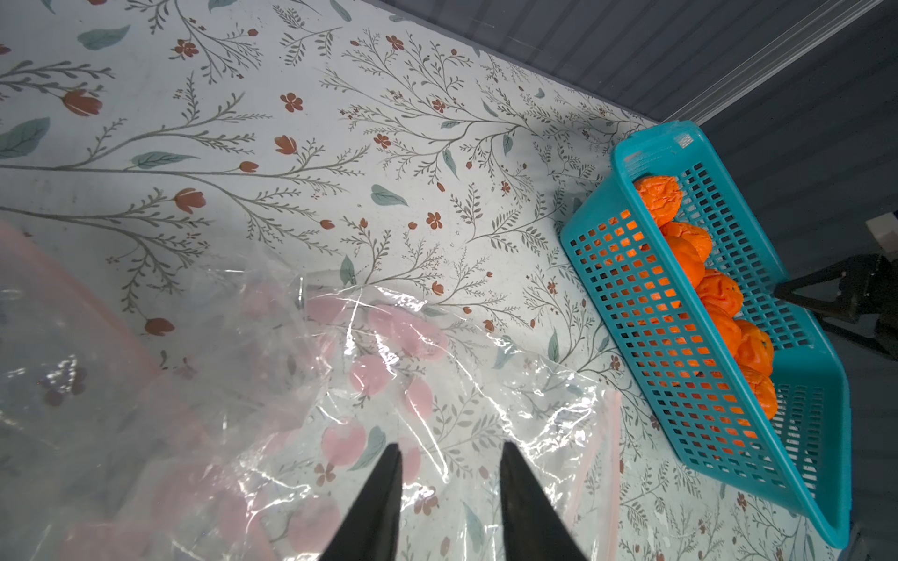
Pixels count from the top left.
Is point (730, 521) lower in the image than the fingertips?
Yes.
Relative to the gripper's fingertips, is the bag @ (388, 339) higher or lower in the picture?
Higher.
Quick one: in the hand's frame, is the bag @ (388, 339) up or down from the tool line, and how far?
5.2 cm down.
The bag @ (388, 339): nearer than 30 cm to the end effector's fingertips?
Yes.
